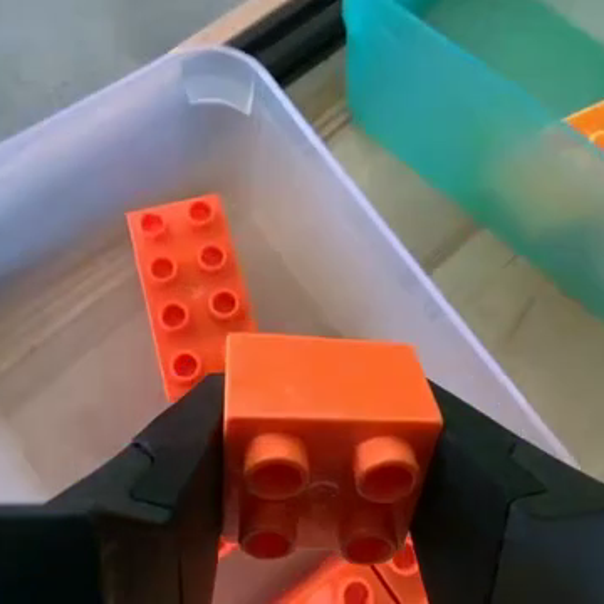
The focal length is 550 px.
Input: The teal bin seen at x=472, y=69 would linger in the frame longest under a pan in which direction, right or left?
Output: right
Input: Someone sees this photo reflected in a mirror. Which half, right or left, should they look at to find the part of the teal bin seen at x=472, y=69?
Output: left
